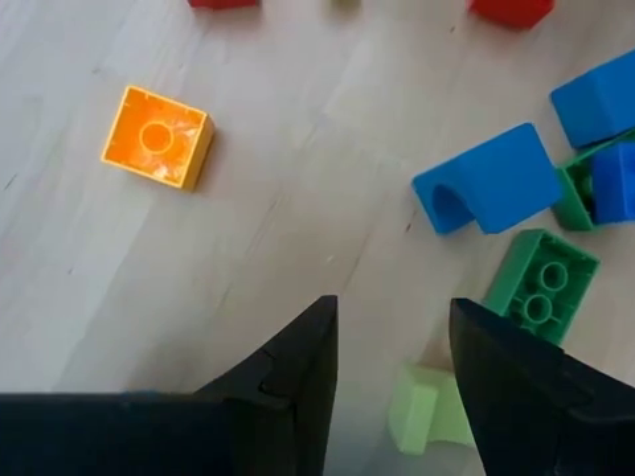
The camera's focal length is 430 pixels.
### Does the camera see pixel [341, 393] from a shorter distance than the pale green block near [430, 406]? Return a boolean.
False

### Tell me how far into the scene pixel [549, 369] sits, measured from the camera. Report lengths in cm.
The camera is 6.5 centimeters from pixel [549, 369].

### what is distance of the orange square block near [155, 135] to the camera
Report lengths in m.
Roughly 0.174 meters from the viewpoint.

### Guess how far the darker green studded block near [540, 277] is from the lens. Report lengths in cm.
Close to 18.1 centimeters.

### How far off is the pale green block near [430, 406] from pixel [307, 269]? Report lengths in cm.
About 7.9 centimeters apart.

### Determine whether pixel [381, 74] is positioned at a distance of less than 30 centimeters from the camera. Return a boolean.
True

